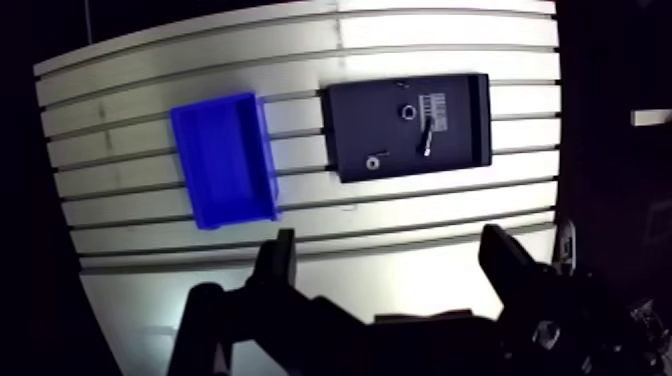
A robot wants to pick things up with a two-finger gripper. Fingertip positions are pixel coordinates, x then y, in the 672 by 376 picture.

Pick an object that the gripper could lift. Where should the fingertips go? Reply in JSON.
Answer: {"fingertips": [[178, 178], [213, 168]]}

